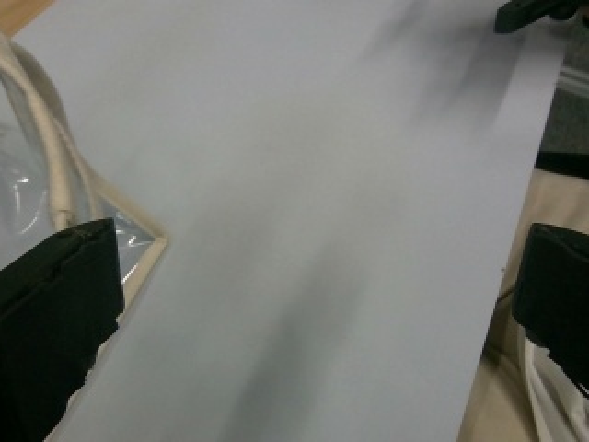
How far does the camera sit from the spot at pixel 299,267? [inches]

The camera sees the spot at pixel 299,267 at a depth of 11.3 in.

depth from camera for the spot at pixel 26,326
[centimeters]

Relative to the camera, the spot at pixel 26,326 sits at a depth of 5.9 cm.

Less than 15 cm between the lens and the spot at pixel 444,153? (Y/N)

N

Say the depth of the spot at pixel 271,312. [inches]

Along the camera's viewing axis, the spot at pixel 271,312 is 10.7 in out.

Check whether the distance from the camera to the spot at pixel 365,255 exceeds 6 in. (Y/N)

Y

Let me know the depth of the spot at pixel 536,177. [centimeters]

The distance between the lens and the spot at pixel 536,177 is 39.4 cm.

